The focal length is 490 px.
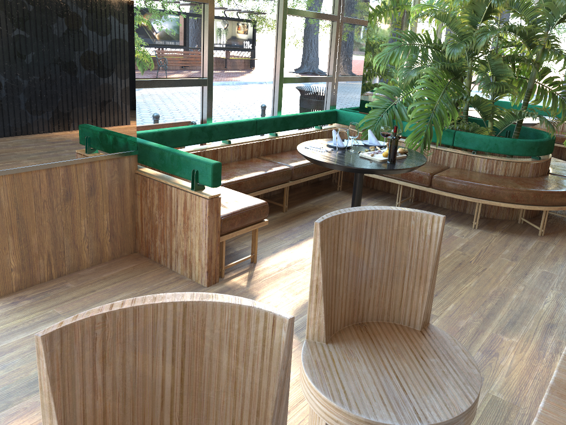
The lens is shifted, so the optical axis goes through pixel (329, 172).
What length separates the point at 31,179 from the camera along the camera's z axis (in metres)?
2.95

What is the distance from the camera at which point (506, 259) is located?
4105mm

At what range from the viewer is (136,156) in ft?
11.5

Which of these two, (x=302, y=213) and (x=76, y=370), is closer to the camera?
(x=76, y=370)

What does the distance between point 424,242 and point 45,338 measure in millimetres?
1137

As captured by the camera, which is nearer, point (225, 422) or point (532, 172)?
point (225, 422)

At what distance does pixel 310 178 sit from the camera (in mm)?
4906

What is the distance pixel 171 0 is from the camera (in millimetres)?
3960

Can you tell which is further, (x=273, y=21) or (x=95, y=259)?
(x=273, y=21)

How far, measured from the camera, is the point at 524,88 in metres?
5.85

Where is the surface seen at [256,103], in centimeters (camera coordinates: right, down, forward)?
(-75, -72, 502)

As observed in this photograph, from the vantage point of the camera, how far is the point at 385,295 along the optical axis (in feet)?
5.56

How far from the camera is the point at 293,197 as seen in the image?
521cm

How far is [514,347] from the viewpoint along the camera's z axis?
9.44ft

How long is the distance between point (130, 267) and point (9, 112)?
127 cm

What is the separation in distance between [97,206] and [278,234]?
148cm

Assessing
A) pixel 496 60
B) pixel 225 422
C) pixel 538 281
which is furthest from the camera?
pixel 496 60

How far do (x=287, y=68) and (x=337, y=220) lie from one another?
398 cm

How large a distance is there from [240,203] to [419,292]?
2.08 m

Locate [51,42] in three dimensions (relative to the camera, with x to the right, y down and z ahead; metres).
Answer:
(-1.63, -0.76, 2.88)

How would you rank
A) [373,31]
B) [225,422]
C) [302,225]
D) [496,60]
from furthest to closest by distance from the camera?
[373,31]
[496,60]
[302,225]
[225,422]

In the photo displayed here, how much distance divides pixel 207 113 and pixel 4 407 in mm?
2807

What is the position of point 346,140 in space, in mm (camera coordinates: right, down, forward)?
(132, -264, 3940)
